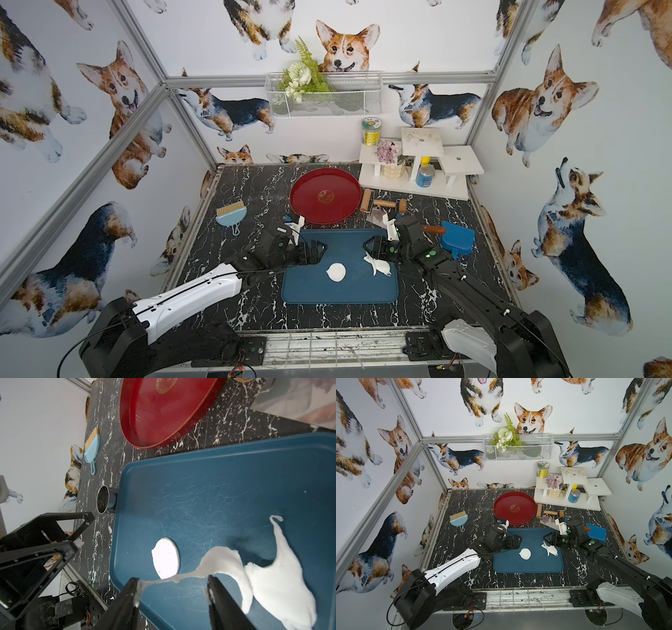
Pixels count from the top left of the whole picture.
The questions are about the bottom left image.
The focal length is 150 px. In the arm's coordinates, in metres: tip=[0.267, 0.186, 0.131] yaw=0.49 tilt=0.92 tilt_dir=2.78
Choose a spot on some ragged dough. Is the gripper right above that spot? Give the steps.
Ragged dough: pixel (283, 585)
Going straight down, the gripper lands at: (230, 560)
Gap right in the image: about 0.047 m
Gap up in the image: about -0.017 m
Image right, in the arm's axes = (cos(yaw), sin(yaw)) = (cos(0.49), sin(0.49)) = (0.882, 0.471)
Image up, in the arm's axes = (-sin(yaw), cos(yaw)) = (-0.471, 0.882)
Move = gap right * image right + gap up * image up = 0.047 * (0.882, 0.471) + (-0.017) * (-0.471, 0.882) = (0.049, 0.007) m
Target = tip + move = (0.267, 0.186) + (0.049, 0.007) = (0.316, 0.193) m
Length of the move = sqrt(0.049^2 + 0.007^2) = 0.049 m
Lined up (within 0.02 m)? 0.049 >= 0.02, so no
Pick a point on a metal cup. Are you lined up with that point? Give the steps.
Metal cup: pixel (104, 502)
Going straight down, the gripper lands at: (230, 560)
Gap right in the image: about -0.328 m
Gap up in the image: about 0.097 m
Image right, in the arm's axes = (cos(yaw), sin(yaw)) = (cos(0.49), sin(0.49)) = (0.882, 0.471)
Image up, in the arm's axes = (-sin(yaw), cos(yaw)) = (-0.471, 0.882)
Move = gap right * image right + gap up * image up = -0.328 * (0.882, 0.471) + 0.097 * (-0.471, 0.882) = (-0.335, -0.069) m
Target = tip + move = (0.267, 0.186) + (-0.335, -0.069) = (-0.068, 0.117) m
Length of the move = sqrt((-0.335)^2 + (-0.069)^2) = 0.342 m
Lined up (within 0.02 m)? 0.342 >= 0.02, so no
